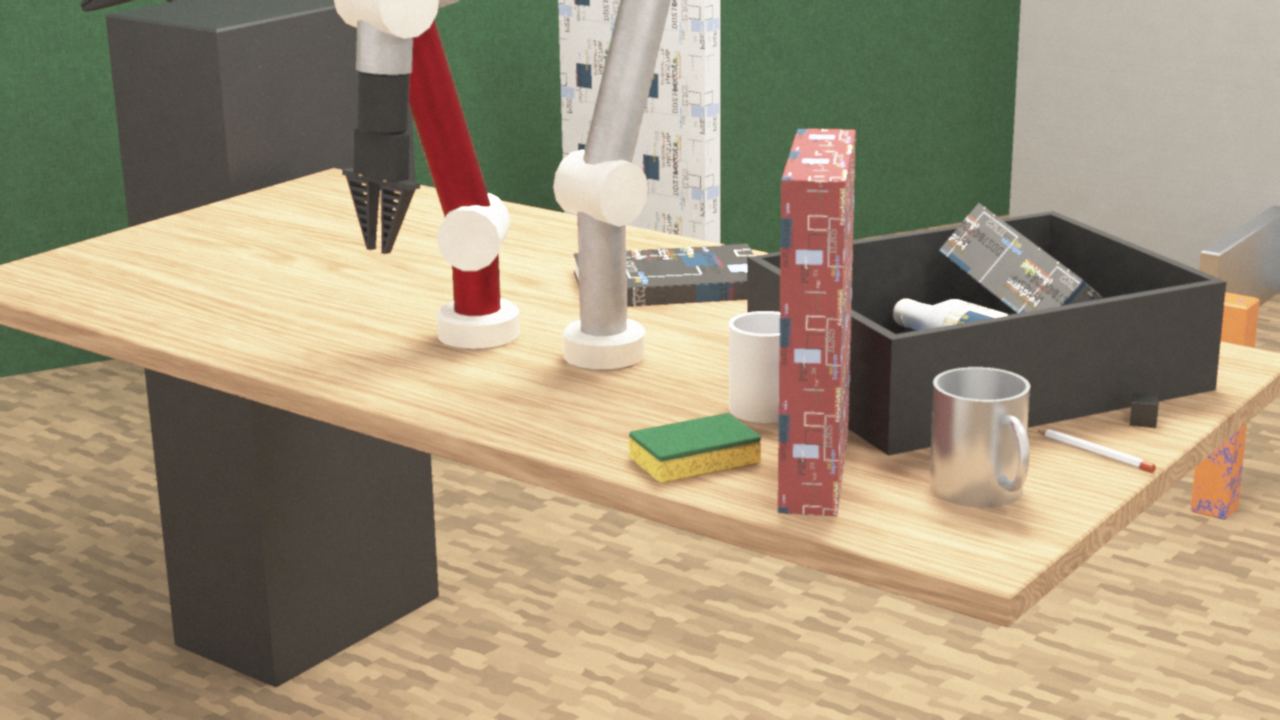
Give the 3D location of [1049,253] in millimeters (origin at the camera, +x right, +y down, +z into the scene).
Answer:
(477, -124, 2233)

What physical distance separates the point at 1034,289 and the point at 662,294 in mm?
482

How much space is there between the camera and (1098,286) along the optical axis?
2.16 metres

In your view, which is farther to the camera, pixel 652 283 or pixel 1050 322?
pixel 652 283

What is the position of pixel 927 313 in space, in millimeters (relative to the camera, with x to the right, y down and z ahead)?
(311, -50, 2071)

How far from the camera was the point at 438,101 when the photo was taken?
2087mm

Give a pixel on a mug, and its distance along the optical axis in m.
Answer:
(754, 367), 1.930 m

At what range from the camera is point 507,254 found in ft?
8.24

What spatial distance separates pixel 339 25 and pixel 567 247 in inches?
26.90

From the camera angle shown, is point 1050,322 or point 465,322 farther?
point 465,322

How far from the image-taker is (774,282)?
2029mm

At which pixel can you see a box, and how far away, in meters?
(1013,265), 2.050 meters

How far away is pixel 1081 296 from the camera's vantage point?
1988 mm

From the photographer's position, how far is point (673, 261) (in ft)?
7.84

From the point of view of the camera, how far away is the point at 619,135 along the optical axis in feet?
6.68

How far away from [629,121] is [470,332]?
1.012ft

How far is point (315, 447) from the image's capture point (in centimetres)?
311.8

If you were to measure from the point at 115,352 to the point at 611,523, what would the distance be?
1.64 m

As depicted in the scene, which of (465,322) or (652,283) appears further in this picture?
(652,283)
